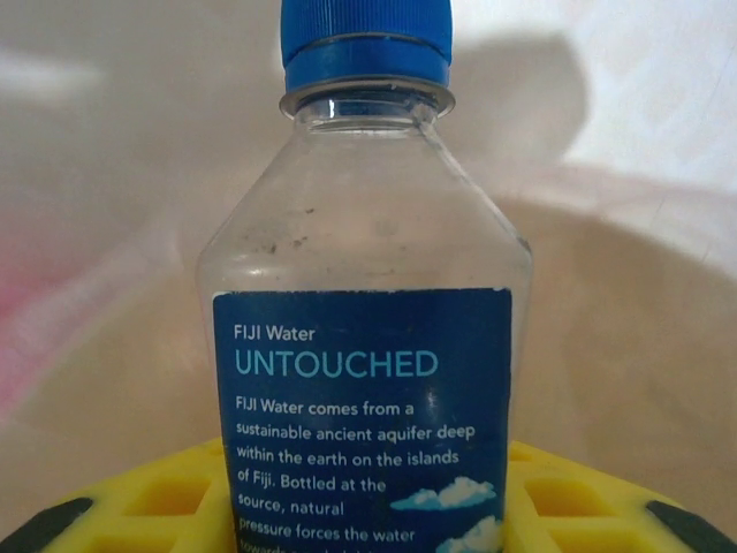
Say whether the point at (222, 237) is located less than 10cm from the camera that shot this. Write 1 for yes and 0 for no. 1
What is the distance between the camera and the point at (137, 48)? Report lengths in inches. About 8.1in.
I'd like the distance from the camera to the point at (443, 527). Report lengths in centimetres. About 5.5cm.
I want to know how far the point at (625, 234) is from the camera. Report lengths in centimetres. About 15.6cm.
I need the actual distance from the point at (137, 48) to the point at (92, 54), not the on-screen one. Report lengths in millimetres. About 20mm.
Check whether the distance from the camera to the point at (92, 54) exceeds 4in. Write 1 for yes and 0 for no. 1
